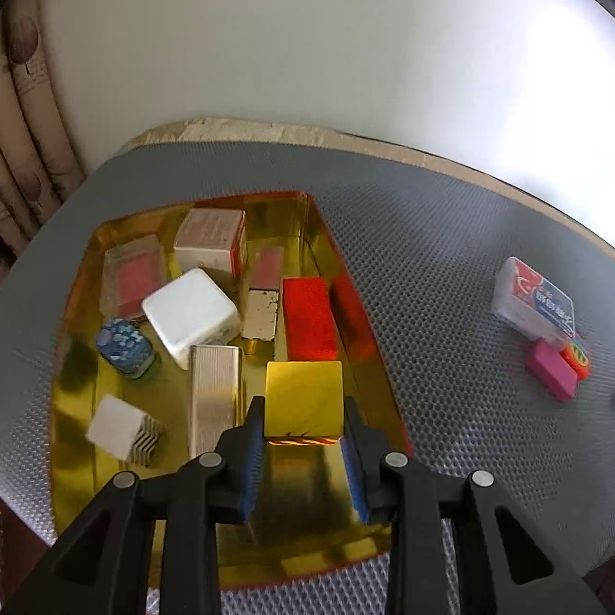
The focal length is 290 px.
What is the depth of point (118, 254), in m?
0.193
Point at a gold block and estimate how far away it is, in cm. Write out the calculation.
Location: (304, 399)
Endpoints: (303, 361), (303, 441)
Size in pixels = 441 - 361 = 80 px
True size ≈ 3.1 cm
Distance = focal length * true size / size in pixels = 290 * 3.1 / 80 = 11.2 cm
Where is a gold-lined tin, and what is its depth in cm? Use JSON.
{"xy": [71, 454], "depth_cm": 11.0}
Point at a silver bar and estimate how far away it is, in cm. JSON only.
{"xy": [213, 401], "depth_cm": 13.7}
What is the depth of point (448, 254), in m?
0.261
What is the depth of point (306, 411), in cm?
10.5
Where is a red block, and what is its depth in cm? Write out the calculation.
Location: (309, 318)
Endpoints: (285, 322), (333, 317)
Size in pixels = sqrt((333 - 285)^2 + (322 - 317)^2) = 48 px
True size ≈ 3.1 cm
Distance = focal length * true size / size in pixels = 290 * 3.1 / 48 = 18.7 cm
